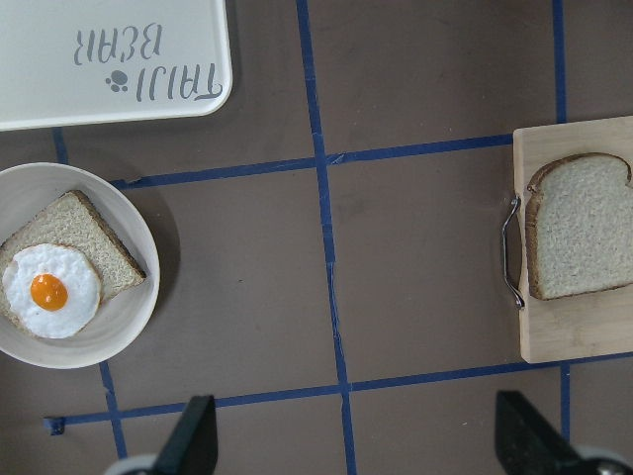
gripper-frame offset to the bread at x=579, y=208? (Unit: metres) A rough figure will do. Positive means right and up and forward.
0.23, 0.05, 0.28
